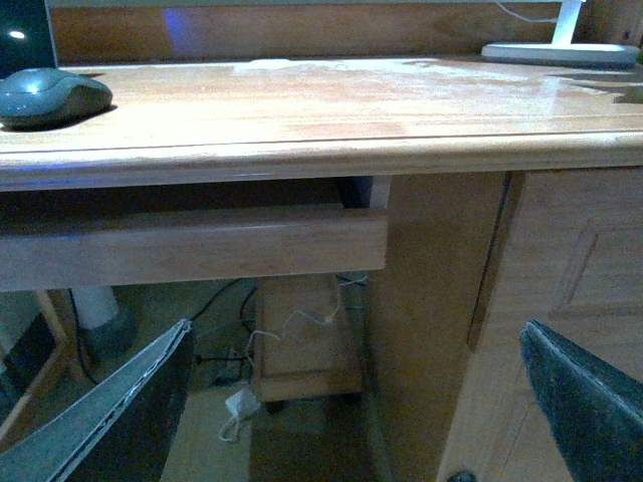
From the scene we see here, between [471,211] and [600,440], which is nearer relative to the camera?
[600,440]

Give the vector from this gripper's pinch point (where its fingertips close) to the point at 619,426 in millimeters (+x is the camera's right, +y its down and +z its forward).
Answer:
(46, 10, -28)

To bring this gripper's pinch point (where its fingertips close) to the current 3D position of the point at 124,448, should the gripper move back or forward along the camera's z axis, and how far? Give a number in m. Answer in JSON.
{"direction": "back", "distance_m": 0.030}

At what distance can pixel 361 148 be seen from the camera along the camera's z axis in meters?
0.267

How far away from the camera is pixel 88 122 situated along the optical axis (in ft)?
1.046

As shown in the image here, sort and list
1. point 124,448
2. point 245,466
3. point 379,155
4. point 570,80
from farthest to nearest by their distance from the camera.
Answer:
1. point 245,466
2. point 570,80
3. point 379,155
4. point 124,448

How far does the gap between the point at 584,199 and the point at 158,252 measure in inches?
12.98

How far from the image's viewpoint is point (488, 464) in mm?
531

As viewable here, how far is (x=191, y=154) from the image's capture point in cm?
25.7

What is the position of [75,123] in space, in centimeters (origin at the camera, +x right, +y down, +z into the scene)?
(-19.7, -9.9, 31.8)

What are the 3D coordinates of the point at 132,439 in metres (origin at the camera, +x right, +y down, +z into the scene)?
(-0.035, 0.036, 0.073)

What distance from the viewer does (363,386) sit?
0.976 m

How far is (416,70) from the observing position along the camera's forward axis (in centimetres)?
54.6

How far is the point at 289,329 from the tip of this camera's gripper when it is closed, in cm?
96.7

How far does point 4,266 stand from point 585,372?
0.340 m

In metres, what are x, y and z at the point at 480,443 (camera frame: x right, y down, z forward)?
(0.201, 0.251, 0.503)

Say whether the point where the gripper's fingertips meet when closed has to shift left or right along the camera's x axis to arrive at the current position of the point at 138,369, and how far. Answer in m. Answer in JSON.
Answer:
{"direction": "left", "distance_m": 0.044}

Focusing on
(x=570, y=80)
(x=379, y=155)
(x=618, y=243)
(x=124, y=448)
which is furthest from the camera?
(x=570, y=80)

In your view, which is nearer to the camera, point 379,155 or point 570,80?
point 379,155

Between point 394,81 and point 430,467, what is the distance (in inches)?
20.72

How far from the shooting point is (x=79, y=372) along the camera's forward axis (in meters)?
0.999

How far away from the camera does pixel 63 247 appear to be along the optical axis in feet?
0.907

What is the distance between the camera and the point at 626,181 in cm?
30.9

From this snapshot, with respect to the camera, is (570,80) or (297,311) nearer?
(570,80)

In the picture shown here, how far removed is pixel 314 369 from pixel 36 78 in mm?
798

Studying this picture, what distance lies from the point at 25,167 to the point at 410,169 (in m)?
0.252

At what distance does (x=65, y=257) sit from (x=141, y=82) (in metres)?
0.293
